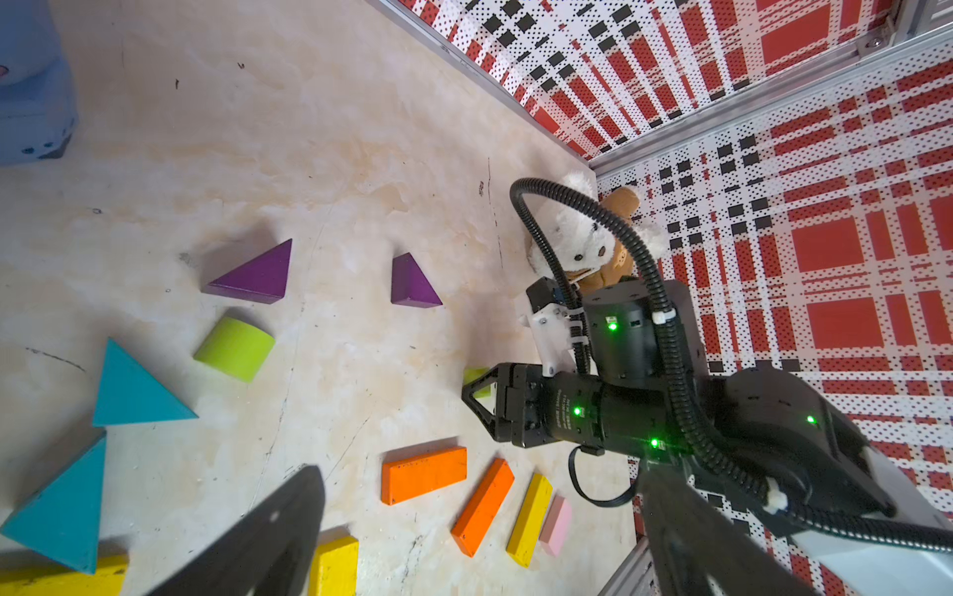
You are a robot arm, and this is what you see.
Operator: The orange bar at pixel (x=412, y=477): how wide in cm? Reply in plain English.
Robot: Approximately 3.2 centimetres.
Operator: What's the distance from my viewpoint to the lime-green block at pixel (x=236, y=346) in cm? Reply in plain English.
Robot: The lime-green block at pixel (x=236, y=346) sits about 21.7 centimetres away.
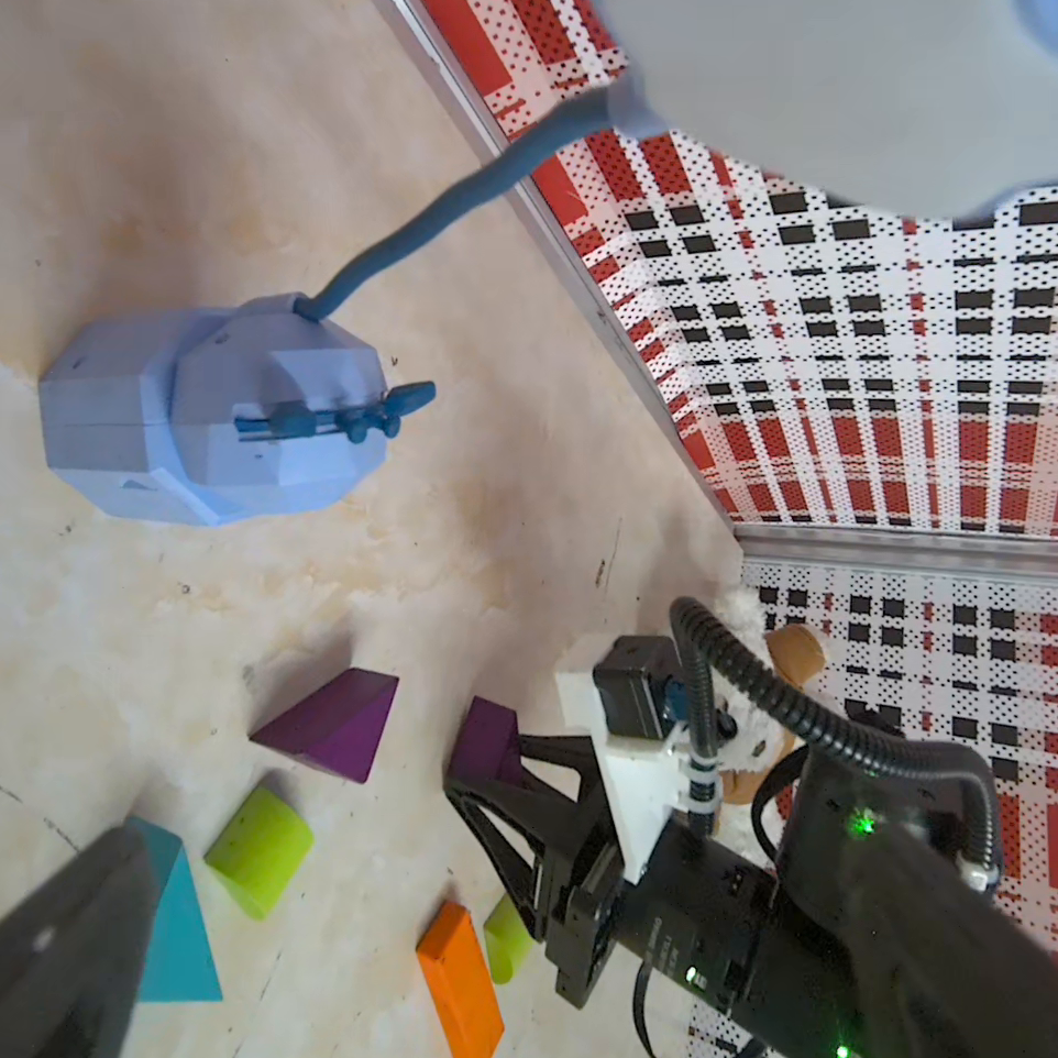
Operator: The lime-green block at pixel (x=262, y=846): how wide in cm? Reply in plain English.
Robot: Approximately 3.0 centimetres.
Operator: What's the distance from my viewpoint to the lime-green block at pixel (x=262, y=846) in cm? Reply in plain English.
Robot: The lime-green block at pixel (x=262, y=846) sits about 27.5 centimetres away.
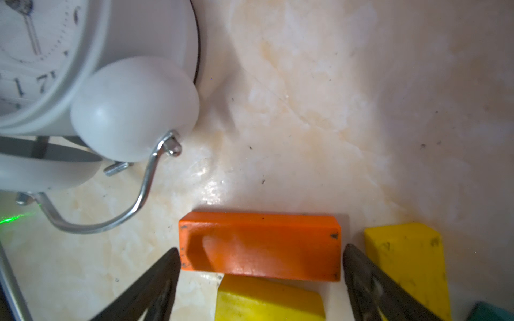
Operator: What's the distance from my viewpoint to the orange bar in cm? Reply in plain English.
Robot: The orange bar sits about 9.9 centimetres away.
